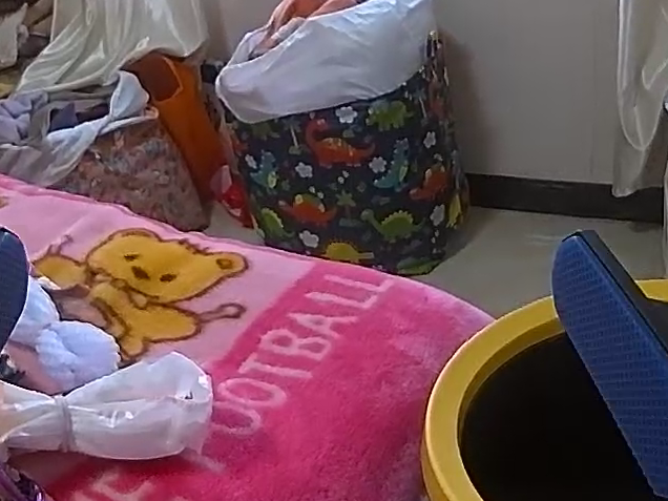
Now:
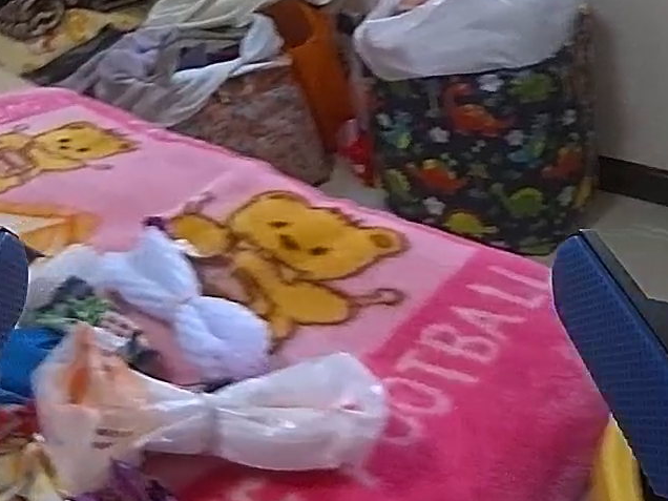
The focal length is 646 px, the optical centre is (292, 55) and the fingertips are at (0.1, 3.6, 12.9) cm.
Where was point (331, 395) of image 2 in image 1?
[168, 390]
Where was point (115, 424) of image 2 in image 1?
out of view
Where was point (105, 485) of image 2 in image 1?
out of view
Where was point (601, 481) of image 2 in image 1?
[422, 447]
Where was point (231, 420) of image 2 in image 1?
[81, 416]
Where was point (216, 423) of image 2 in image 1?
[69, 420]
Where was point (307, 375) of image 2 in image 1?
[144, 373]
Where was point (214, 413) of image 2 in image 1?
[67, 411]
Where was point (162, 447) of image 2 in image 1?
[24, 443]
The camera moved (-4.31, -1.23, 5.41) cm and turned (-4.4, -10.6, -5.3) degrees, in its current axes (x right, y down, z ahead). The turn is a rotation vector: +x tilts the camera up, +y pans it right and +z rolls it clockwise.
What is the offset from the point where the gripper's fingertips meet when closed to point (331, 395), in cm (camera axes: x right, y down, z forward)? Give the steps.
In image 1: (168, 390)
Lens distortion: noticeable, but triangulation still works here
Without the rotation = (168, 390) rotated by (4.4, 10.6, 5.3) degrees = (265, 316)
Disparity in y = 316 - 395 = -79 px
Pixels from centre = 316 - 55 = 261 px
Depth = (focal length * move down - pixels from centre * move ahead) / disparity = (646 * (-1.23) - 261 * 5.41) / (-79) = (-794.58 - 1412.01) / (-79) = -2206.59 / (-79) = 27.9 cm
Right of the camera: about 1.9 cm
Down from the camera: about 16.4 cm
From the fingertips = (right, down, depth) - fingertips = (1.9, 16.4, 27.9) - (0.1, 3.6, 12.9) = (1.8, 12.8, 15.0) cm
Between the fingers? no
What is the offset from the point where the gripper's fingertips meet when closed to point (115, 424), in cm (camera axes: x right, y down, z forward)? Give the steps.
In image 1: out of view, so can't triangulate
Depth: about 23.6 cm
Right of the camera: about -7.6 cm
Down from the camera: about 15.8 cm
From the fingertips = (right, down, depth) - fingertips = (-7.6, 15.8, 23.6) - (0.1, 3.6, 12.9) = (-7.7, 12.2, 10.7) cm
Between the fingers? no
